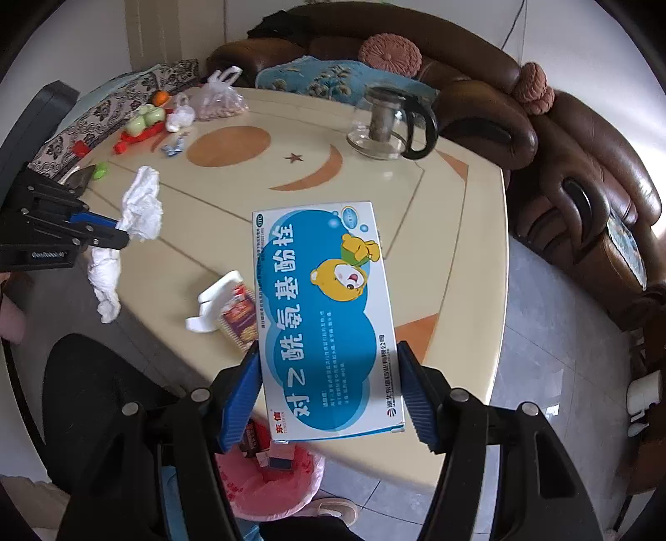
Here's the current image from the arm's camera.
Edge to edge, how wide is the blue-and-white box? Measure in cm.
Just about 5.8cm.
Taking depth into account, what's the distance between the blue-and-white box at (329, 321) and the pink-lined bin at (271, 487)? Measure in cm.
About 58.1cm.
So how far is the table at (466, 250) from the small purple packet at (239, 321)? Measure in cm.
My estimate is 36.9cm.
Tell me which of the blue-and-white box and the table is more distant from the lens.
I think the table.
